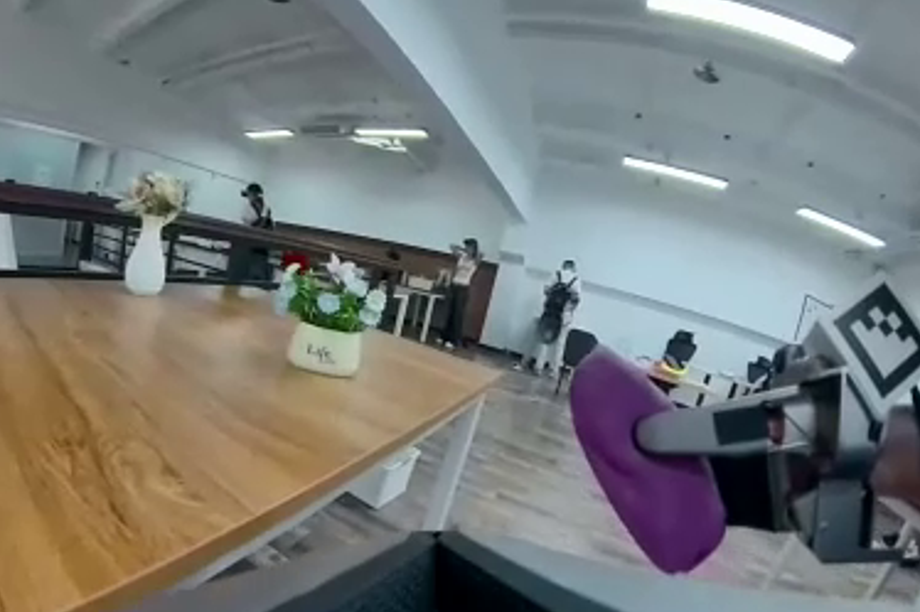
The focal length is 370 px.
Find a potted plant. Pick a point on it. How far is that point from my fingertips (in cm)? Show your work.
Where the fingertips would meet: at (447, 511), depth: about 11.0 cm
Potted plant: at (333, 301), depth: about 57.5 cm
Forward = object depth - fingertip depth = 57.5 - 11.0 = 46.5 cm
Right of the fingertips: about -14.8 cm
Down from the fingertips: about -11.7 cm
Straight-line distance = sqrt(forward^2 + right^2 + down^2) = sqrt(46.5^2 + (-14.8)^2 + (-11.7)^2) = 50.2 cm
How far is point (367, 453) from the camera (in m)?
0.407
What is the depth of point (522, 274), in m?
5.195
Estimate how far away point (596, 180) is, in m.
4.740
